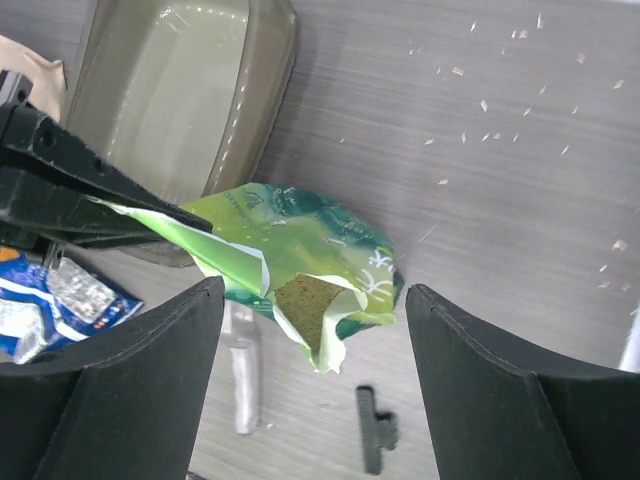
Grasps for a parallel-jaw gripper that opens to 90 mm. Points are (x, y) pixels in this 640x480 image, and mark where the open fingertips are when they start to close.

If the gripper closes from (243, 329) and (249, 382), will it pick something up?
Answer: No

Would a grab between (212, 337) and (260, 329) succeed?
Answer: No

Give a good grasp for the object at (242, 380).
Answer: [[231, 379], [263, 378]]

